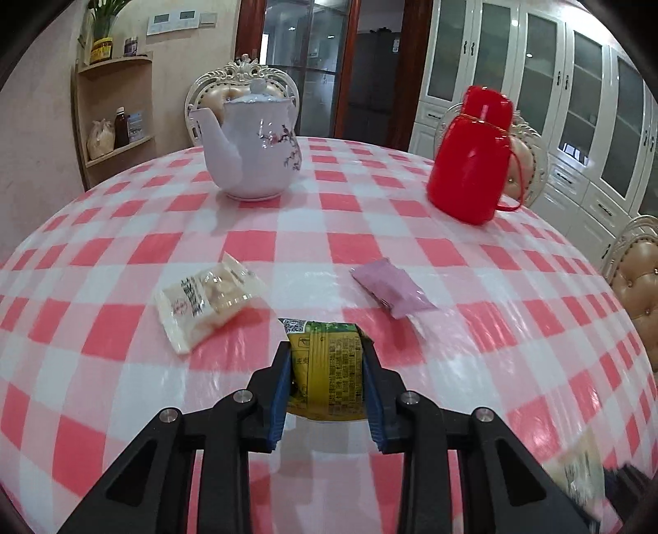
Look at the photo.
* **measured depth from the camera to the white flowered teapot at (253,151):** 0.260 meters
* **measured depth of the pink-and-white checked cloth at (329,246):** 0.258 meters
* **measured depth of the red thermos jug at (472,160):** 0.304 meters
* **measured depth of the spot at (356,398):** 0.102 meters
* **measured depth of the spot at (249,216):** 0.287 meters
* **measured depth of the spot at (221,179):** 0.270 meters
